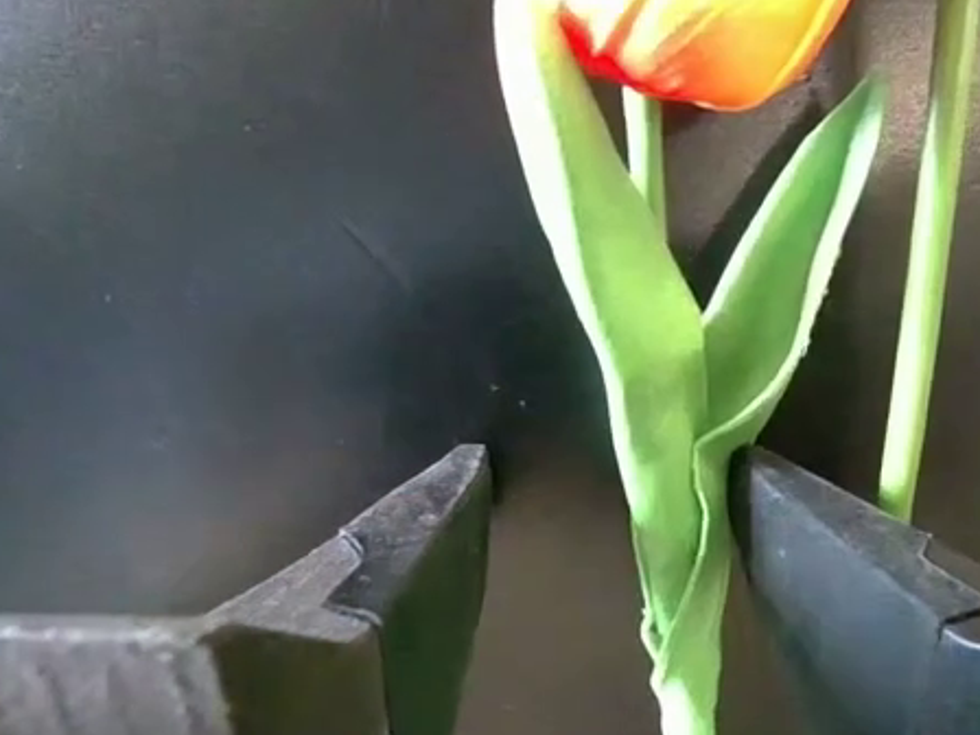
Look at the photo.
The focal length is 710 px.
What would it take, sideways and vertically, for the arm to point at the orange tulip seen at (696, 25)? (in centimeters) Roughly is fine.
0 cm to the right, 6 cm up
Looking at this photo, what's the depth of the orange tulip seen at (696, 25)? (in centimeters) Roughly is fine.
about 7 cm
